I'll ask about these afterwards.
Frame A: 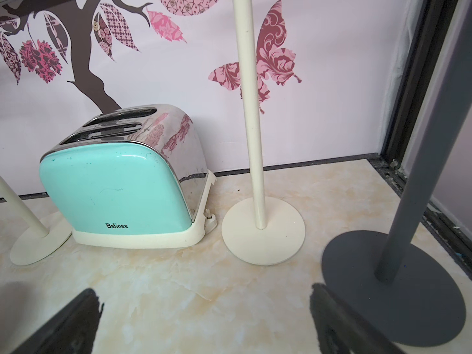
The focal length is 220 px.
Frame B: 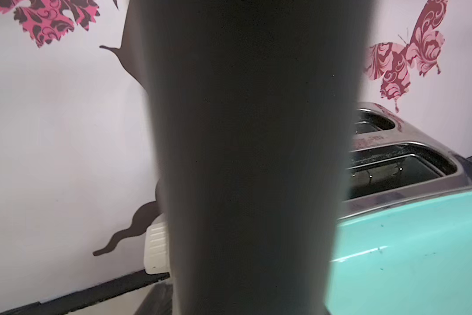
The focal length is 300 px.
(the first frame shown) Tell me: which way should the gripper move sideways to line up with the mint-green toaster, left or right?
left

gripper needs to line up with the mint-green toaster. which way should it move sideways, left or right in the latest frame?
right

